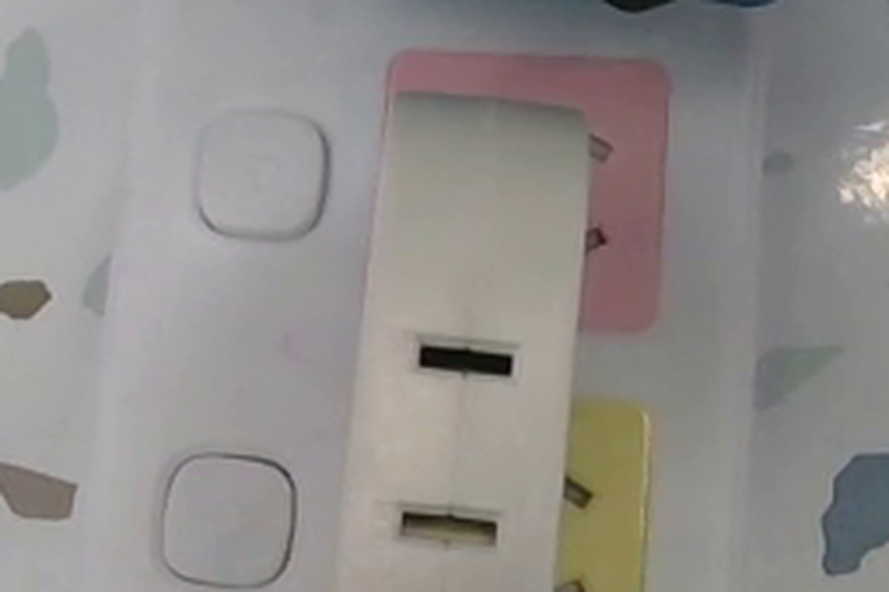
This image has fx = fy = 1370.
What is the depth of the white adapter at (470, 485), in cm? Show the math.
Actual size ≈ 1.6 cm
Opposite edges: (344, 471), (560, 495)
Size in pixels = √((560 − 344)² + (495 − 471)²) = 217 px
Depth = focal length × actual size ÷ size in pixels = 1370 × 1.6 ÷ 217 = 10.1 cm
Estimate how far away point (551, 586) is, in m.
0.10
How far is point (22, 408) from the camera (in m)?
0.19
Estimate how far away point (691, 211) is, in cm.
16.1
